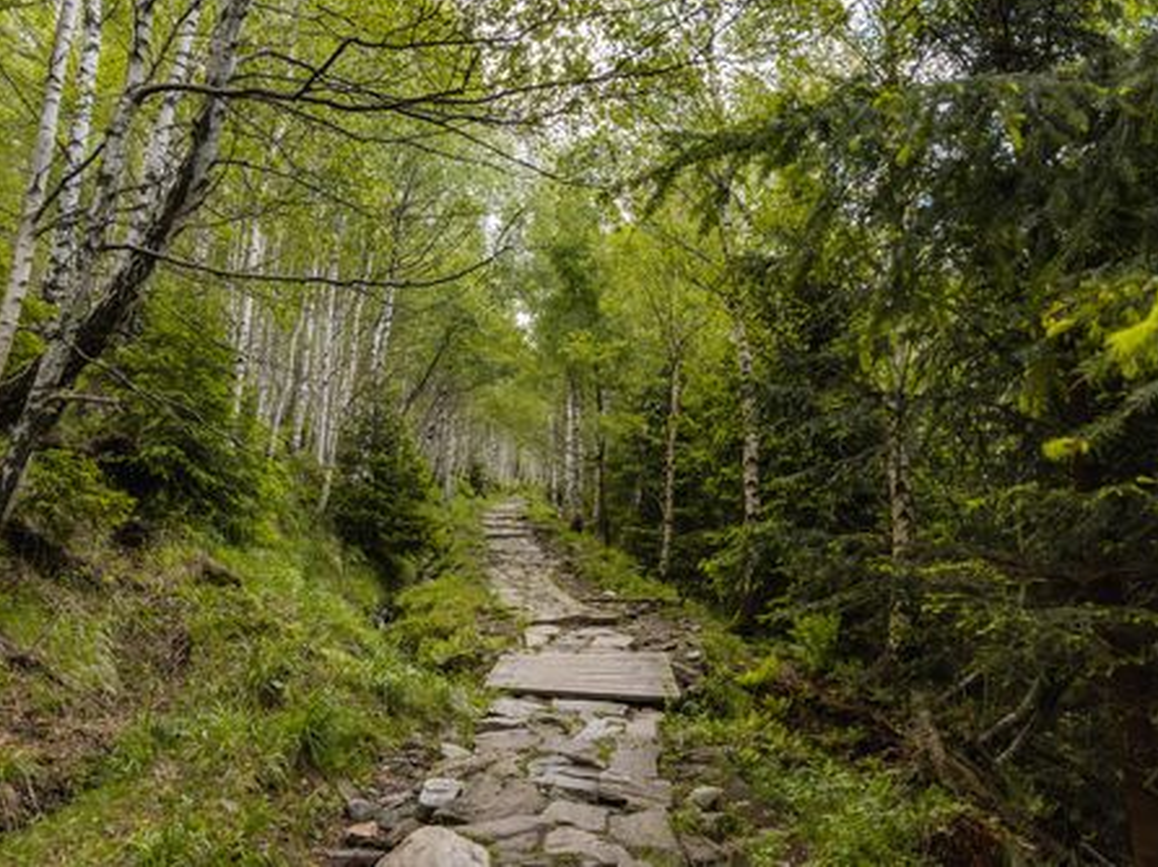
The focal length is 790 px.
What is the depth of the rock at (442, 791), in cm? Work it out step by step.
Edge pixels: (418, 793), (460, 793)
True span ≈ 28.4 cm
Span in pixels = 460 − 418 = 42 px
Depth = focal length × true span ÷ span in pixels = 790 × 28.4 ÷ 42 = 534.2 cm
